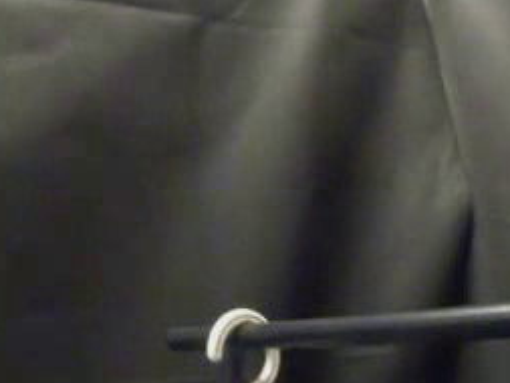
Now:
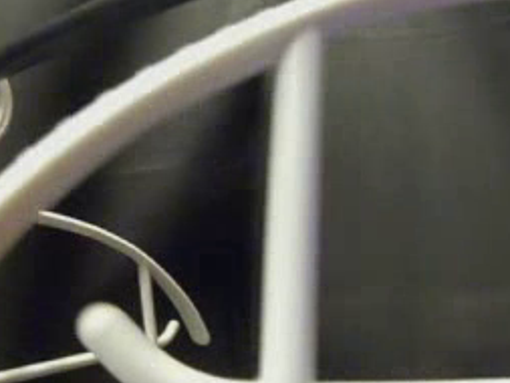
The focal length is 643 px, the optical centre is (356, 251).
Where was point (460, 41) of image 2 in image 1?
out of view
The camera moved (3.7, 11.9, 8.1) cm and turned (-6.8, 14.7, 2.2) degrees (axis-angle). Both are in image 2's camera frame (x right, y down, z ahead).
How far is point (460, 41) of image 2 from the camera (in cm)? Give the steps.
In image 1: out of view, so can't triangulate
Depth by eye ≈ 56.7 cm
